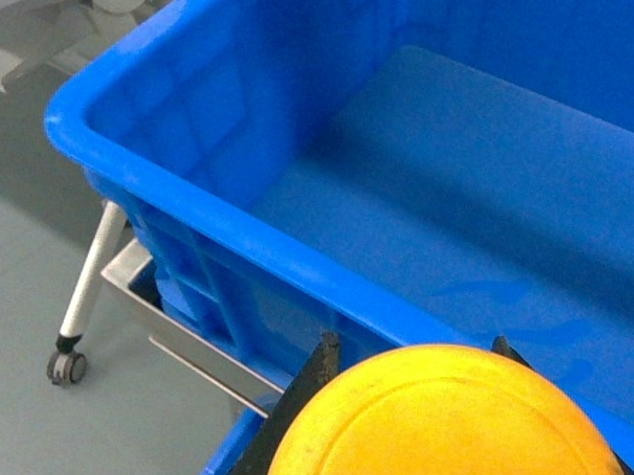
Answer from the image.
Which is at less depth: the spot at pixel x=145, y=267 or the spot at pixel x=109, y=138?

the spot at pixel x=109, y=138

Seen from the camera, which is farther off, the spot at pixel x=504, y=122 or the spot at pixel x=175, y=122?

the spot at pixel x=504, y=122

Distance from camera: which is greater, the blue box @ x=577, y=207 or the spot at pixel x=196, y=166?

the blue box @ x=577, y=207

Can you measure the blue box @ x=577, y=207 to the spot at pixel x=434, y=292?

roughly 5.1 inches

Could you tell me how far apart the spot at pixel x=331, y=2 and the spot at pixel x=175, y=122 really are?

roughly 5.7 inches

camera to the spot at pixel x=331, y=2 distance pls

roughly 14.2 inches

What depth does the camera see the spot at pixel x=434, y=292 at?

roughly 14.4 inches

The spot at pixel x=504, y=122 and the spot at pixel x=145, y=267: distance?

roughly 11.4 inches

